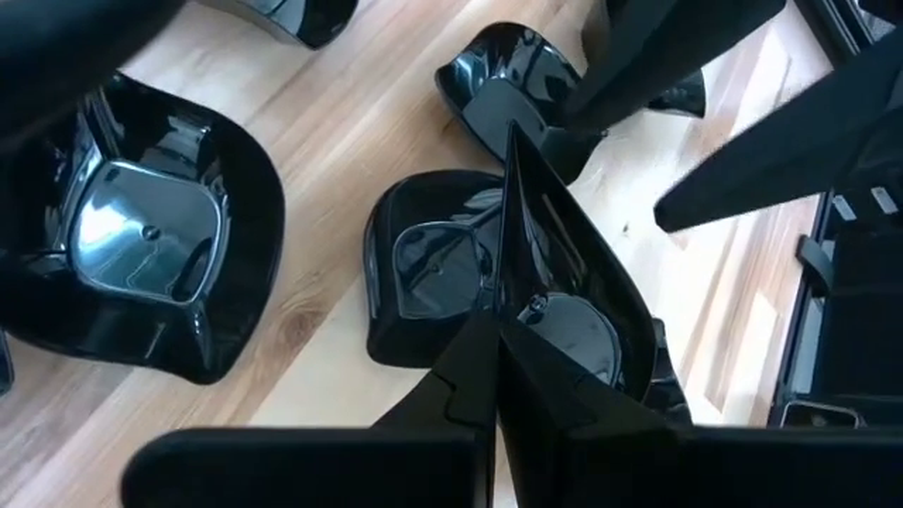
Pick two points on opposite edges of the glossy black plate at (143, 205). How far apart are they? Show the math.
Real span ≈ 9.7 cm
Opposite edges: (107, 360), (164, 94)
Apparent span = √((164 - 107)² + (360 - 94)²) = 272 px
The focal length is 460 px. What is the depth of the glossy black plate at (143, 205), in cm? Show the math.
Distance from the camera = focal length · real span / apparent span = 460 · 9.7 / 272 = 16.4 cm
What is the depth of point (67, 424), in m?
0.154
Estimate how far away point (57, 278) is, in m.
0.152
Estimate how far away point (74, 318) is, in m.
0.154
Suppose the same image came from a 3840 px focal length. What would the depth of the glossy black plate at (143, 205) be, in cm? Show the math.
Distance from the camera = focal length · real span / apparent span = 3840 · 9.7 / 272 = 136.9 cm
